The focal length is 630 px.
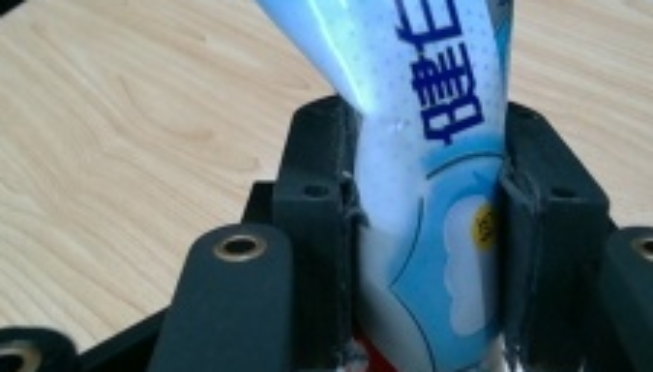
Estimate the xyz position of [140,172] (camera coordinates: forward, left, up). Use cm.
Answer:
(36.8, 10.6, 0.8)

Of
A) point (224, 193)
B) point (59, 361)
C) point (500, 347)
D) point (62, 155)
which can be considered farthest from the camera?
point (62, 155)

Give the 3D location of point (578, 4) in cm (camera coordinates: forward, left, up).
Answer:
(38.2, -16.0, 11.5)

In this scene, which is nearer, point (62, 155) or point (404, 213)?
point (404, 213)

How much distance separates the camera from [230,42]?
424mm

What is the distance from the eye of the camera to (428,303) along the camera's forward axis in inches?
3.30

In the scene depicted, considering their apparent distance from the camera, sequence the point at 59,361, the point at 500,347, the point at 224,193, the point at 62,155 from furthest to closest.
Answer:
the point at 62,155 > the point at 224,193 > the point at 500,347 > the point at 59,361

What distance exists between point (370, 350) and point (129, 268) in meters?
0.27

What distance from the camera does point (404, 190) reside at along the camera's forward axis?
81mm

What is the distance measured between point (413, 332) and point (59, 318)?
0.916 feet

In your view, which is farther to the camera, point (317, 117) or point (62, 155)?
point (62, 155)

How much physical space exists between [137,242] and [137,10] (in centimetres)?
21.0

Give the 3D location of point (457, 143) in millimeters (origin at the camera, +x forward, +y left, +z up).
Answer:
(82, -17, 6)

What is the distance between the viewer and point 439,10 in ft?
0.26

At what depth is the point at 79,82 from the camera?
42.8cm

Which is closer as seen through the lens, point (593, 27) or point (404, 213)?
point (404, 213)

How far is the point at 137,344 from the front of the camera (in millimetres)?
72

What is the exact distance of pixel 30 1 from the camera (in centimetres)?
50.4

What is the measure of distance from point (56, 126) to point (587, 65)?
327 millimetres

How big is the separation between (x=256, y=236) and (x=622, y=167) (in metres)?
0.28

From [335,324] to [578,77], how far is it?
0.31 metres

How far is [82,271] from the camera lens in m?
0.34

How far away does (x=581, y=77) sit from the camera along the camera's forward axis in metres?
0.35
